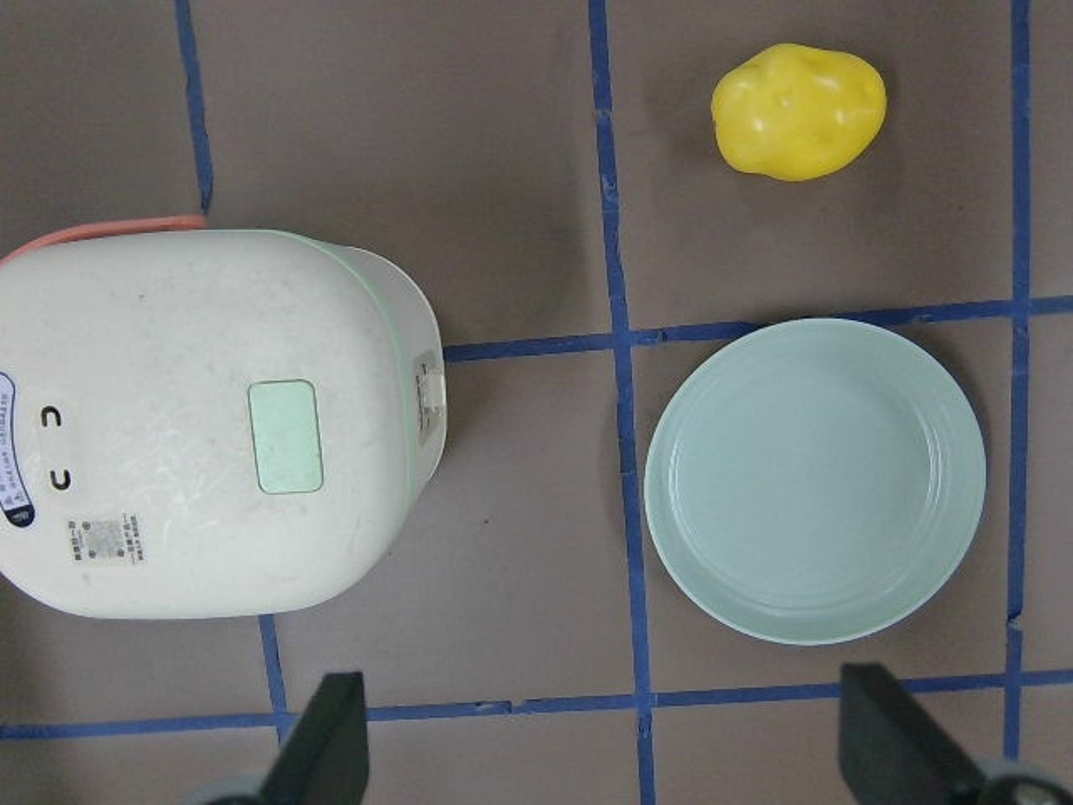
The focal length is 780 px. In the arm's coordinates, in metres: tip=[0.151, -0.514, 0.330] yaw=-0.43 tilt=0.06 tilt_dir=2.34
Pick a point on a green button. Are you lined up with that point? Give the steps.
Green button: pixel (280, 403)
Going straight down, the gripper lands at: (589, 445)
Error right in the image ≈ -0.121 m
Error up in the image ≈ 0.047 m
Image right, in the arm's axes = (cos(yaw), sin(yaw)) = (cos(-0.43), sin(-0.43)) = (0.909, -0.417)
Image up, in the arm's axes = (-sin(yaw), cos(yaw)) = (0.417, 0.909)
Move = error right × image right + error up × image up = -0.121 × (0.909, -0.417) + 0.047 × (0.417, 0.909) = (-0.090, 0.093) m
Goal = tip + move = (0.151, -0.514) + (-0.090, 0.093) = (0.061, -0.421) m
Distance to move = √((-0.090)² + 0.093²) = 0.129 m
Lined up (within 0.02 m)? 0.129 ≥ 0.02, so no
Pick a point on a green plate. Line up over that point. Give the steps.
Green plate: pixel (817, 468)
Going straight down, the gripper lands at: (589, 445)
Error right in the image ≈ 0.140 m
Error up in the image ≈ -0.015 m
Image right, in the arm's axes = (cos(yaw), sin(yaw)) = (cos(-0.43), sin(-0.43)) = (0.909, -0.417)
Image up, in the arm's axes = (-sin(yaw), cos(yaw)) = (0.417, 0.909)
Move = error right × image right + error up × image up = 0.140 × (0.909, -0.417) + (-0.015) × (0.417, 0.909) = (0.121, -0.072) m
Goal = tip + move = (0.151, -0.514) + (0.121, -0.072) = (0.272, -0.586) m
Distance to move = √(0.121² + (-0.072)²) = 0.141 m
Already lined up (within 0.02 m)? 0.141 ≥ 0.02, so no
